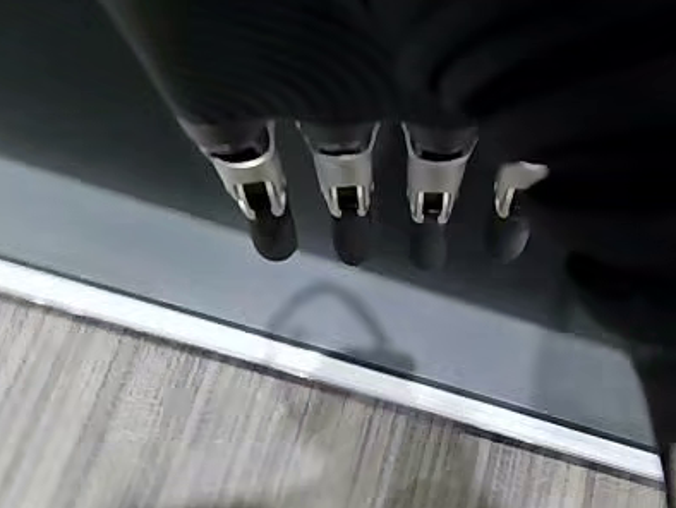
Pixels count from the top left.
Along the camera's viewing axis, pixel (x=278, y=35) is 8.1cm out.
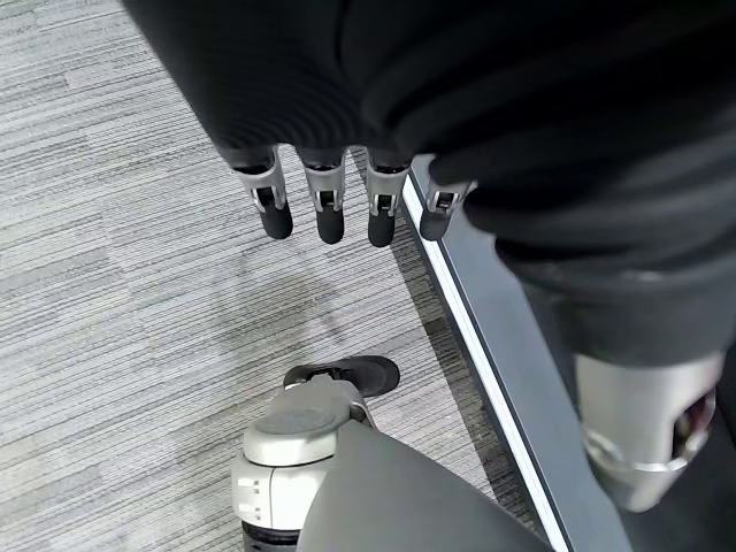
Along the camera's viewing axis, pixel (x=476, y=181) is 7.2cm out.
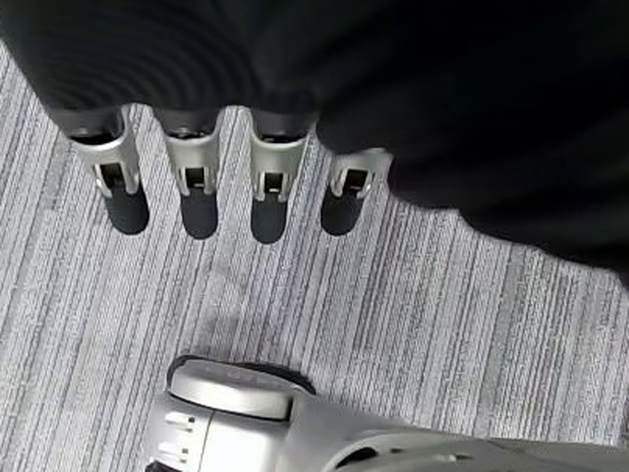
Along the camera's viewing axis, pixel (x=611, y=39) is 8.5cm out.
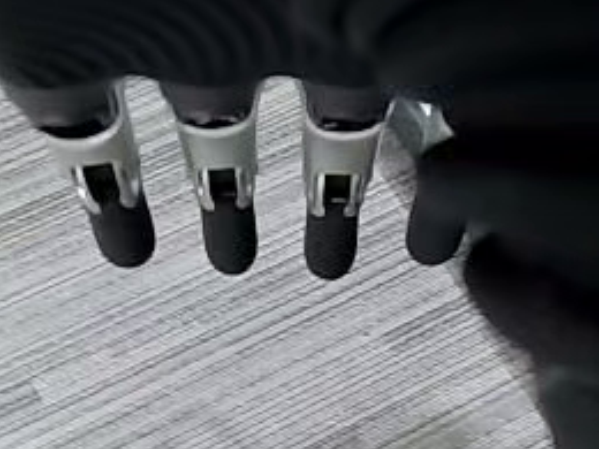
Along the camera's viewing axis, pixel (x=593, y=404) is 8.9cm out.
